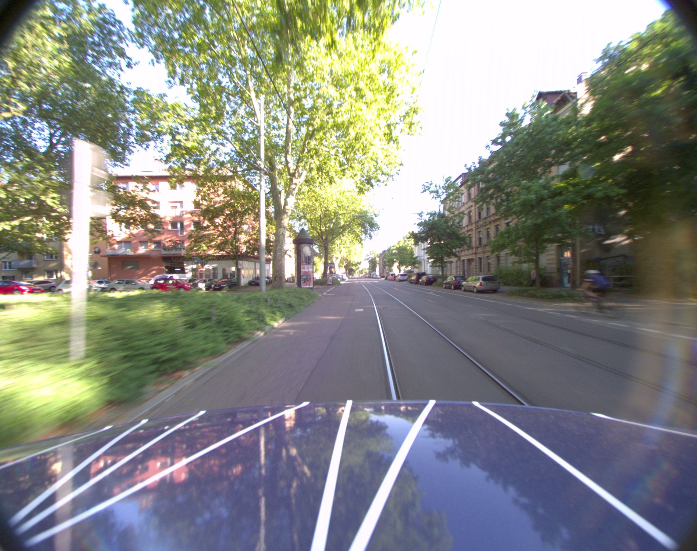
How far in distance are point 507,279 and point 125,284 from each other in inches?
1430

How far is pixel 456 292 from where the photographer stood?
73.1ft

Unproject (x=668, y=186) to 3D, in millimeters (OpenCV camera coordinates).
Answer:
(15731, -4533, 12088)

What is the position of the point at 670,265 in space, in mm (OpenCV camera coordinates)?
(16359, -625, 12479)

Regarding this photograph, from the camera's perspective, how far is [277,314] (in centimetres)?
939

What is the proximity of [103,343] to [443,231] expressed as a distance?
28.3m

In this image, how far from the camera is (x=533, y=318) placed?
28.6 feet

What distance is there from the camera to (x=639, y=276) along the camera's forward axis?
14215mm

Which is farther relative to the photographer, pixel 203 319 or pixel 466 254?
pixel 466 254

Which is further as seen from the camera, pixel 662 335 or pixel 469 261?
pixel 469 261

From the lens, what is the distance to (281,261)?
16376 millimetres

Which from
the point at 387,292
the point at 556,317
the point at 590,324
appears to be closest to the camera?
the point at 590,324

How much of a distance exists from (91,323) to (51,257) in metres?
49.4

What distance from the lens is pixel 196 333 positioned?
5.23 metres

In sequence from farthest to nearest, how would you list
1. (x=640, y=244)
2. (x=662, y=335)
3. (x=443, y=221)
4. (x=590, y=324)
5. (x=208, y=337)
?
(x=443, y=221), (x=640, y=244), (x=590, y=324), (x=662, y=335), (x=208, y=337)

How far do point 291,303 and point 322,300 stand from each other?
5.58m

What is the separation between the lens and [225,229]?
100ft

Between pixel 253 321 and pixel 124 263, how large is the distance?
133ft

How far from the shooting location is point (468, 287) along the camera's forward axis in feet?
70.5

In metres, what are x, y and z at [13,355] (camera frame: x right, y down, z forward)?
(-4.11, 0.95, 2.99)

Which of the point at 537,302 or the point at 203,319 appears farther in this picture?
the point at 537,302

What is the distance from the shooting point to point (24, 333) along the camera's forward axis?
13.2 feet

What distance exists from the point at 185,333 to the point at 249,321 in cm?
243
